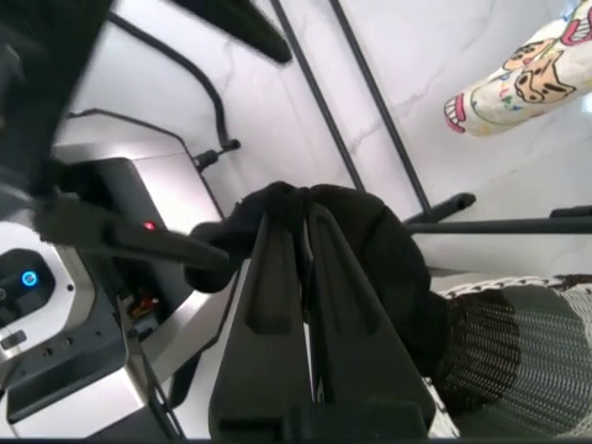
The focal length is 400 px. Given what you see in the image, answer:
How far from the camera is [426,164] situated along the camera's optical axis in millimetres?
1071

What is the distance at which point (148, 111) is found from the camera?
0.900 metres

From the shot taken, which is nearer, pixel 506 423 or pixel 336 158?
pixel 506 423

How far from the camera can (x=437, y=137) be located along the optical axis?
1080 mm

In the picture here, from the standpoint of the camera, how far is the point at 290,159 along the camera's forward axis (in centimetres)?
98.0

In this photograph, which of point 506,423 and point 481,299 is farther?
point 481,299

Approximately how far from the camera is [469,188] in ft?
3.613

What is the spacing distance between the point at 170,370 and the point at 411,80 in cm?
89.9

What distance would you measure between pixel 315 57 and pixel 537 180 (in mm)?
699

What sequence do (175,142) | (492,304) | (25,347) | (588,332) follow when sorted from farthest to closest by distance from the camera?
(492,304)
(588,332)
(175,142)
(25,347)

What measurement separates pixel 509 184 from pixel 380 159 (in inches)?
14.98

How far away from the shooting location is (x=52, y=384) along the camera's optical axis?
1.351ft

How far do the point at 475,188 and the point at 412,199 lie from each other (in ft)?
0.612

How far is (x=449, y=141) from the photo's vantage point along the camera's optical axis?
1.088 meters

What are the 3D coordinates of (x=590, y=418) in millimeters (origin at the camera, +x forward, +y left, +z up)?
(797, -554, -372)

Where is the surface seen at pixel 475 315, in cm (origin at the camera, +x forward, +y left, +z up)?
(103.0, -44.3, -23.1)

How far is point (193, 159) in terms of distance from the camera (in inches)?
27.09

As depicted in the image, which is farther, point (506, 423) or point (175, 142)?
point (506, 423)

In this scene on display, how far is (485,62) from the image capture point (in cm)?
111.9

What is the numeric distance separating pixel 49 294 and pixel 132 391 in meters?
0.139

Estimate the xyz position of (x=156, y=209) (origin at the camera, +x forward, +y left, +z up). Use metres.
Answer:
(0.663, 0.239, 0.022)

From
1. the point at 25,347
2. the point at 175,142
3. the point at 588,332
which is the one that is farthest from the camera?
the point at 588,332

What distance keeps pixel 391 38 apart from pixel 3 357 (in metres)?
1.060
